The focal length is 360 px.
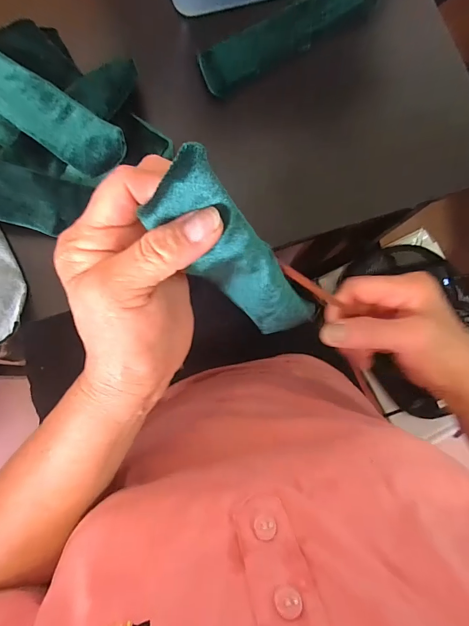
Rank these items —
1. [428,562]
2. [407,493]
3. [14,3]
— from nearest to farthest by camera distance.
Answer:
[428,562], [407,493], [14,3]

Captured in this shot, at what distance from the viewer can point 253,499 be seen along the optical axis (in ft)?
0.71

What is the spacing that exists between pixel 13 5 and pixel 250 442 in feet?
1.81

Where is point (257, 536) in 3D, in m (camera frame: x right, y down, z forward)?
(0.012, 0.123, 0.198)

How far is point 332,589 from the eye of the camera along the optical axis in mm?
174

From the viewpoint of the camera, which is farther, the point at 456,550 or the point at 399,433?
the point at 399,433

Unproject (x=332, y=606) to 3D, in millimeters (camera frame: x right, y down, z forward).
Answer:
(45, 136, 168)

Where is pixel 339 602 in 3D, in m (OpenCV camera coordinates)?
(0.049, 0.135, 0.169)

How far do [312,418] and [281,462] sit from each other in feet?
0.18

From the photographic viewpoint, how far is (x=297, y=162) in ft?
1.57

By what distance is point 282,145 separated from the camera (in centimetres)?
47.4

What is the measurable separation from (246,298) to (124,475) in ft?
0.57

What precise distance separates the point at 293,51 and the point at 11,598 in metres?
0.48

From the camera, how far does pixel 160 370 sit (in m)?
0.20

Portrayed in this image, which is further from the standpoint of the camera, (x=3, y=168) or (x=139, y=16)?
(x=139, y=16)

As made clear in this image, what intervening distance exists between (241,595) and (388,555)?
2.96 inches

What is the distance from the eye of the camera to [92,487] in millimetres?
242

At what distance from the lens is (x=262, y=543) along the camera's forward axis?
19.4 cm

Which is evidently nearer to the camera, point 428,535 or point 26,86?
point 428,535

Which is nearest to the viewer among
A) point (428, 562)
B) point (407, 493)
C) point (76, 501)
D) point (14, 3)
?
point (428, 562)

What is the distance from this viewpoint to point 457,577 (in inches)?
6.64

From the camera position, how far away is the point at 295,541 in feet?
0.64

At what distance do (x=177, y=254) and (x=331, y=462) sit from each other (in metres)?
0.17
